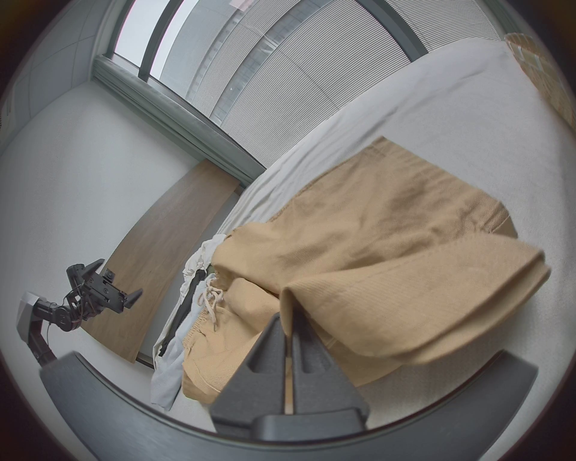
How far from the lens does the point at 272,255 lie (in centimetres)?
17.7

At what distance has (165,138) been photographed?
3.359 ft

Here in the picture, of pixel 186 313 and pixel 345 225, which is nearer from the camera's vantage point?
pixel 345 225

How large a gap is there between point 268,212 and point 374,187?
30.1 centimetres

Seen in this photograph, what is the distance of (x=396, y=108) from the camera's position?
22.2 cm

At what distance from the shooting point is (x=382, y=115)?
254 mm

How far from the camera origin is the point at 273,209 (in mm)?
404

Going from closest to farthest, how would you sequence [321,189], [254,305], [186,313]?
[254,305]
[321,189]
[186,313]

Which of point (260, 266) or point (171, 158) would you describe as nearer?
point (260, 266)

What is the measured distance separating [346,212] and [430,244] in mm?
95

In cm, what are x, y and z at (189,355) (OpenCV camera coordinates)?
(-19.3, 24.5, 22.2)

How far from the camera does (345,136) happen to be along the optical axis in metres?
0.33

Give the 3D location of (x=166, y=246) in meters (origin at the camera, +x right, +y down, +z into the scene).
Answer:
(-0.743, 0.093, 0.798)

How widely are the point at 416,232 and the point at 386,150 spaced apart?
0.499 ft

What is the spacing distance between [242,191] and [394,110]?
4.272ft

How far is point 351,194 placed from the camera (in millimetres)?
187

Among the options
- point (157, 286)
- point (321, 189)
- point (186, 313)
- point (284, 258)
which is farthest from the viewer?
point (157, 286)

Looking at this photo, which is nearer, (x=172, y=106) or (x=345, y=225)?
(x=345, y=225)

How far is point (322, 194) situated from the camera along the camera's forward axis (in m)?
0.24

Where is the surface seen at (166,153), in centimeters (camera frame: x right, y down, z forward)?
(-101.3, -65.4, 101.0)

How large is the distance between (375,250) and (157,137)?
1.70 m

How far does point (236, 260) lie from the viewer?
8.49 inches

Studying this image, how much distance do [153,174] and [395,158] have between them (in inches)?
55.12
